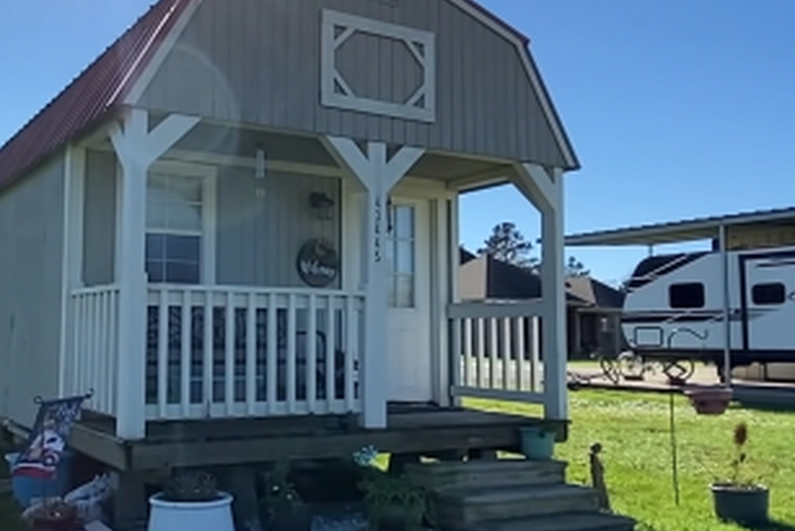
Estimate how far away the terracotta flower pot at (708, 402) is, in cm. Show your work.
Edge pixels: (684, 393), (732, 393)
Physical span ≈ 36.9 cm
Span in pixels = 732 - 684 = 48 px
Focal length ≈ 900 px
Distance = focal length · physical span / span in pixels = 900 · 36.9 / 48 = 691.9 cm
